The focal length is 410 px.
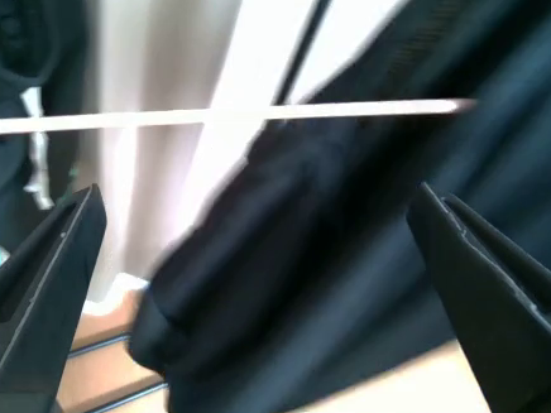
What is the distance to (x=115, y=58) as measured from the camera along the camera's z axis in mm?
579

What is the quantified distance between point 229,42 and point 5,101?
41.8 cm

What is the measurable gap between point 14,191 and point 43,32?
0.151 metres

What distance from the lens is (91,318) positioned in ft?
3.764

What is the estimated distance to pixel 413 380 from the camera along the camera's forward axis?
4.623 feet

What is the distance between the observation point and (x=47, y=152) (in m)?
0.395

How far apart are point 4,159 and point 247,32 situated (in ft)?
1.420

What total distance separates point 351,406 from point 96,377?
0.765 metres

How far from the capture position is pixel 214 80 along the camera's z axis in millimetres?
688

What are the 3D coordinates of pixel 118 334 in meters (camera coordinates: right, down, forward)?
(-0.464, 0.376, 1.149)

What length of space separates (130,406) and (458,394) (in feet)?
3.544

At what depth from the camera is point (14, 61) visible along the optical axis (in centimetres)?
31.9

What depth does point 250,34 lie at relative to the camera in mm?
639

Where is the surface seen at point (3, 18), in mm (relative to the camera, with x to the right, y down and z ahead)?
(-226, -157, 317)

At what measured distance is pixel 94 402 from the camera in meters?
1.013

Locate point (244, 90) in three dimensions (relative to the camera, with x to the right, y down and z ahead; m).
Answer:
(-0.058, -0.205, 0.726)

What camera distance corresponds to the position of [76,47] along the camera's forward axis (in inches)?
15.05
